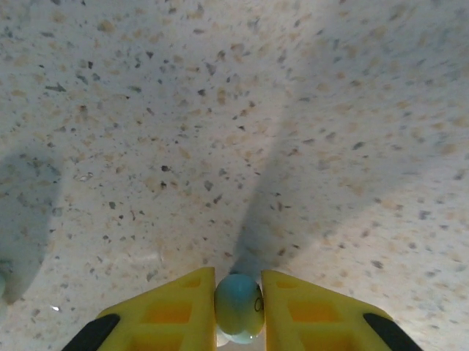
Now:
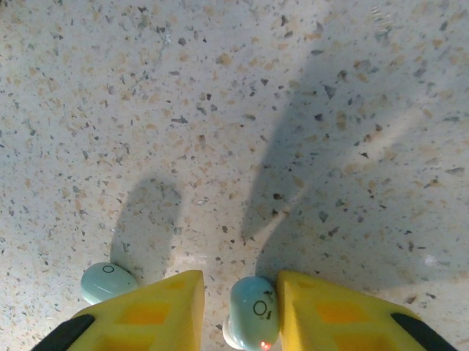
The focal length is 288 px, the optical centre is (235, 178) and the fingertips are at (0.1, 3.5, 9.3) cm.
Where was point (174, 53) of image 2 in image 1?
[46, 11]
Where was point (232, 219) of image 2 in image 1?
[120, 193]
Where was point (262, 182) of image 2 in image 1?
[150, 155]
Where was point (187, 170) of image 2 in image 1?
[66, 144]
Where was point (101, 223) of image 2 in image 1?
out of view
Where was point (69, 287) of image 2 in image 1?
out of view
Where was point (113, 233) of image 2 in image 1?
out of view
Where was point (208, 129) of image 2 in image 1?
[90, 100]
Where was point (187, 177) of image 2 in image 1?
[68, 151]
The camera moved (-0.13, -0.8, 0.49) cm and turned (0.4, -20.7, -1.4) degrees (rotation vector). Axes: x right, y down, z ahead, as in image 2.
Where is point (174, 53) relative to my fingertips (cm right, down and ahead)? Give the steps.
Match in image 1: (46, 11)
Lens distortion: small
Without the rotation = (46, 11) rotated by (-0.4, 20.7, 1.4) degrees = (174, 34)
Disparity in y = 34 - 53 = -19 px
Pixels from centre = 34 - 178 = -144 px
Depth = (focal length * move down - pixels from centre * move ahead) / disparity = (288 * (-0.8) - (-144) * 0.49) / (-19) = (-230.4 - (-70.56)) / (-19) = -159.84 / (-19) = 8.4 cm
Right of the camera = (x - centre x) * depth / focal length = (174 - 235) * 8.4 / 288 = -1.8 cm
Down from the camera = (y - centre y) * depth / focal length = (53 - 178) * 8.4 / 288 = -3.6 cm
Offset = (right, down, depth) - fingertips = (-1.8, -3.6, 8.4) - (0.1, 3.5, 9.3) = (-1.9, -7.1, -0.9) cm
Between the fingers? no
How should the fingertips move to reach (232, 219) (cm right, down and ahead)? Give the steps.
Match in image 1: (120, 193)
Lens distortion: small
Without the rotation = (120, 193) rotated by (-0.4, 20.7, 1.4) degrees = (229, 193)
Disparity in y = 193 - 219 = -26 px
Pixels from centre = 193 - 178 = 15 px
Depth = (focal length * move down - pixels from centre * move ahead) / disparity = (288 * (-0.8) - 15 * 0.49) / (-26) = (-230.4 - 7.35) / (-26) = -237.75 / (-26) = 9.1 cm
Right of the camera = (x - centre x) * depth / focal length = (232 - 235) * 9.1 / 288 = -0.1 cm
Down from the camera = (y - centre y) * depth / focal length = (219 - 178) * 9.1 / 288 = 1.3 cm
Offset = (right, down, depth) - fingertips = (-0.1, 1.3, 9.1) - (0.1, 3.5, 9.3) = (-0.2, -2.2, -0.2) cm
Between the fingers? no
